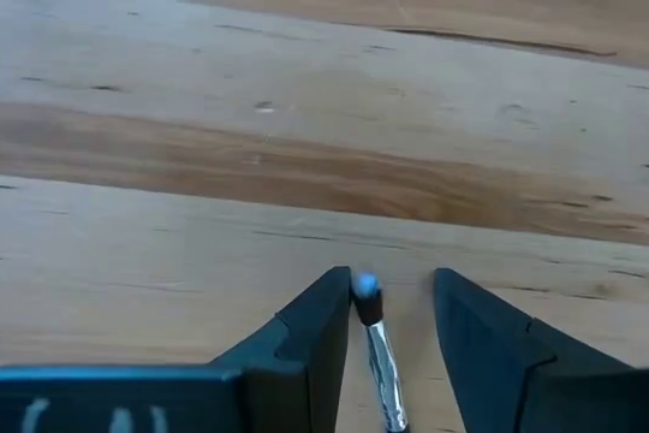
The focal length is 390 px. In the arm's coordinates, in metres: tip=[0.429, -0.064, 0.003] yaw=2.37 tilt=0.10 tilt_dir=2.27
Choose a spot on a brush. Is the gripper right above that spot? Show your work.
Brush: at (367, 289)
Where the gripper would land: (397, 288)
Gap right in the picture ~ -0.009 m
Gap up in the picture ~ 0.002 m
Picture right, in the arm's axes = (cos(yaw), sin(yaw)) = (cos(2.37), sin(2.37)) = (-0.717, 0.697)
Picture up, in the arm's axes = (-sin(yaw), cos(yaw)) = (-0.697, -0.717)
Move = gap right * picture right + gap up * picture up = -0.009 * (-0.717, 0.697) + 0.002 * (-0.697, -0.717) = (0.005, -0.008) m
Target = tip + move = (0.429, -0.064) + (0.005, -0.008) = (0.434, -0.072) m
Distance to move = sqrt(0.005**2 + (-0.008)**2) = 0.009 m
Lined up (within 0.02 m)? 0.009 < 0.02, so yes
